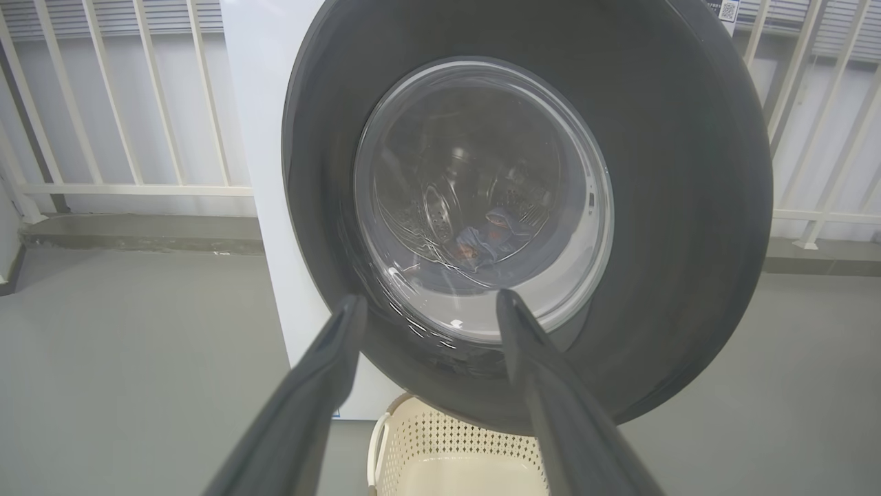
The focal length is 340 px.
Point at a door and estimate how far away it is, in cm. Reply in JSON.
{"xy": [687, 207], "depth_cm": 24.4}
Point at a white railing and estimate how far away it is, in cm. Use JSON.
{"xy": [103, 186], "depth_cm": 138.3}
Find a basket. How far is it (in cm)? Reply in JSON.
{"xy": [440, 448], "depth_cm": 62.2}
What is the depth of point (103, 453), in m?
0.590
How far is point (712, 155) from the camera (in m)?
0.222
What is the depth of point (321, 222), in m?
0.451
